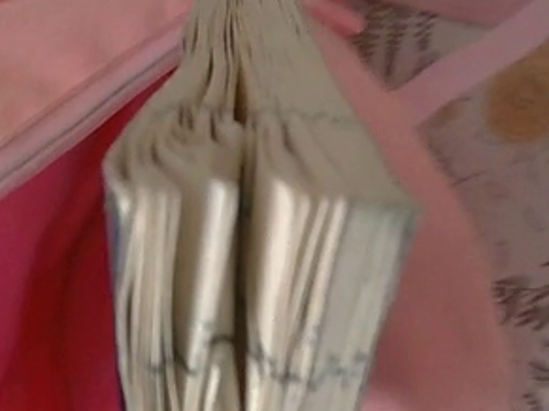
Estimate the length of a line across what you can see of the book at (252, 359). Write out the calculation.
Real span ≈ 1.8 cm
Edges: (117, 324), (363, 388)
Apparent span = √((363 − 117)² + (388 − 324)²) = 254 px
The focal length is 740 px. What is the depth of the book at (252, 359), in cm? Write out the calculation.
Distance = focal length × real span / apparent span = 740 × 1.8 / 254 = 5.2 cm
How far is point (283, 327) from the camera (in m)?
0.051
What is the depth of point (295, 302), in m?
0.051
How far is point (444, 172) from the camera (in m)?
0.338
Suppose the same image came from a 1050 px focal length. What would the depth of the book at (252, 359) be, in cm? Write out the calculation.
Distance = focal length × real span / apparent span = 1050 × 1.8 / 254 = 7.4 cm
